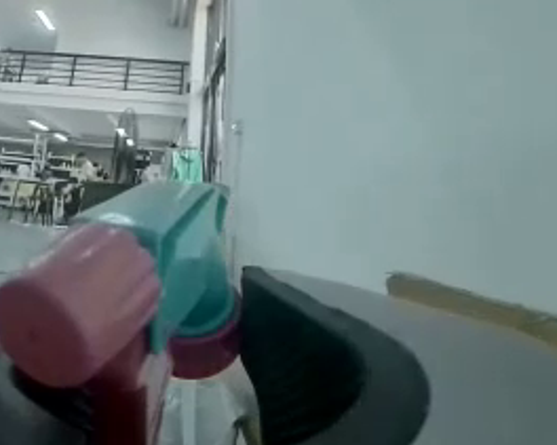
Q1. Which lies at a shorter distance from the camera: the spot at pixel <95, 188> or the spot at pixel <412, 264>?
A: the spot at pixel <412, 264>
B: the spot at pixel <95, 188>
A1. A

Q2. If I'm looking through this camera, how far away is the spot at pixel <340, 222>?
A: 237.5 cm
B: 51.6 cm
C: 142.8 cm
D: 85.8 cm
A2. D

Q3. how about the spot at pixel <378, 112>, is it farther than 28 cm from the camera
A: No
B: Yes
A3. B

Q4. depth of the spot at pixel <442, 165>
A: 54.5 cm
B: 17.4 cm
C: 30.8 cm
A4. A

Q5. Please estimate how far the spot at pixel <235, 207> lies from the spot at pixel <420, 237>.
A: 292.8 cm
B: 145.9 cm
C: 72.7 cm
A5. B

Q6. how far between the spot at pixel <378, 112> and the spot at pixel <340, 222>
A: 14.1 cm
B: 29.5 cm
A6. B

